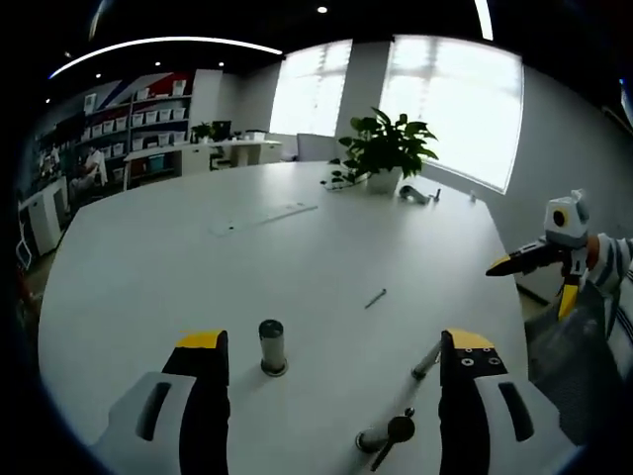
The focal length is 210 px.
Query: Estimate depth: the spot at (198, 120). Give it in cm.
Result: 348.7 cm
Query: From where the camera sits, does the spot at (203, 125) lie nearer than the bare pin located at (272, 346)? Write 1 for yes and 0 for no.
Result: 0
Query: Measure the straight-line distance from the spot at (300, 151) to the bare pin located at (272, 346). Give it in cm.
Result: 159.6 cm
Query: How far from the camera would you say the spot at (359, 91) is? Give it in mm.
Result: 2306 mm
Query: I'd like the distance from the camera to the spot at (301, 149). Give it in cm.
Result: 151.6 cm
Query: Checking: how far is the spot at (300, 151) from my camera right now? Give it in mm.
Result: 1519 mm
